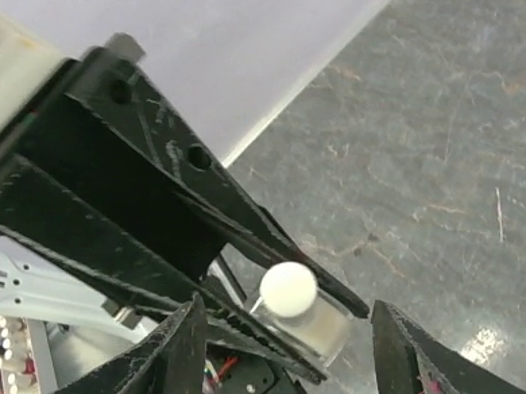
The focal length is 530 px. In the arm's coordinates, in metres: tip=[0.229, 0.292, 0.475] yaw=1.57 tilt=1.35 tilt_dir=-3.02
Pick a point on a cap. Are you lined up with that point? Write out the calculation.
Cap: pixel (287, 289)
Where the gripper would land if lowered straight down: (344, 341)
Error right in the image ≈ 0.001 m
Error up in the image ≈ 0.006 m
Image right, in the arm's axes = (cos(yaw), sin(yaw)) = (cos(1.57), sin(1.57)) = (0.001, 1.000)
Image up, in the arm's axes = (-sin(yaw), cos(yaw)) = (-1.000, 0.001)
Move = error right × image right + error up × image up = 0.001 × (0.001, 1.000) + 0.006 × (-1.000, 0.001) = (-0.006, 0.001) m
New position = tip + move = (0.229, 0.292) + (-0.006, 0.001) = (0.223, 0.293) m
Length of the move = √((-0.006)² + 0.001²) = 0.006 m
Lined up (within 0.02 m)? 0.006 < 0.02, so yes
